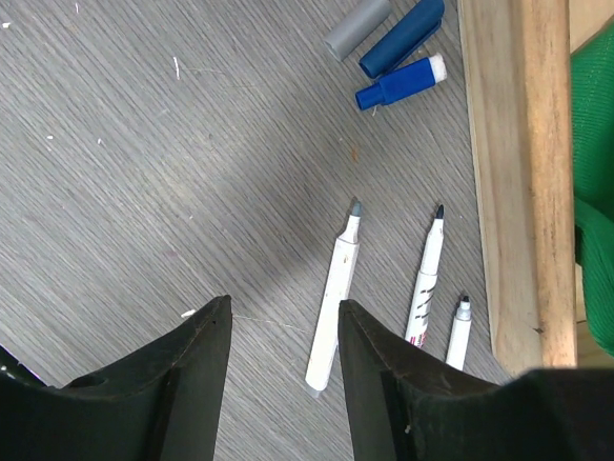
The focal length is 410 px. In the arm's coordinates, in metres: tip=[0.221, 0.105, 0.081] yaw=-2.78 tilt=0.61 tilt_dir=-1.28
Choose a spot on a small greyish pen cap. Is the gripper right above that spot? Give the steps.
Small greyish pen cap: pixel (369, 18)
Where the gripper would land: (279, 255)
Offset right in the image ≈ 0.041 m
Offset up in the image ≈ 0.111 m
Image right, in the arm's axes = (cos(yaw), sin(yaw)) = (cos(-2.78), sin(-2.78)) = (-0.935, -0.354)
Image up, in the arm's axes = (-sin(yaw), cos(yaw)) = (0.354, -0.935)
Move = offset right * image right + offset up * image up = 0.041 * (-0.935, -0.354) + 0.111 * (0.354, -0.935) = (0.001, -0.118) m
Target = tip + move = (0.221, 0.105) + (0.001, -0.118) = (0.222, -0.013) m
Length of the move = sqrt(0.001^2 + (-0.118)^2) = 0.118 m
Lined up (within 0.02 m)? 0.118 >= 0.02, so no
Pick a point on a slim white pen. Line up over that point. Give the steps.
Slim white pen: pixel (341, 273)
Where the gripper would land: (279, 255)
Offset right in the image ≈ 0.032 m
Offset up in the image ≈ -0.007 m
Image right, in the arm's axes = (cos(yaw), sin(yaw)) = (cos(-2.78), sin(-2.78)) = (-0.935, -0.354)
Image up, in the arm's axes = (-sin(yaw), cos(yaw)) = (0.354, -0.935)
Move = offset right * image right + offset up * image up = 0.032 * (-0.935, -0.354) + (-0.007) * (0.354, -0.935) = (-0.032, -0.005) m
Target = tip + move = (0.221, 0.105) + (-0.032, -0.005) = (0.189, 0.100) m
Length of the move = sqrt((-0.032)^2 + (-0.005)^2) = 0.032 m
Lined up before the move (within 0.02 m)? 0.032 >= 0.02, so no
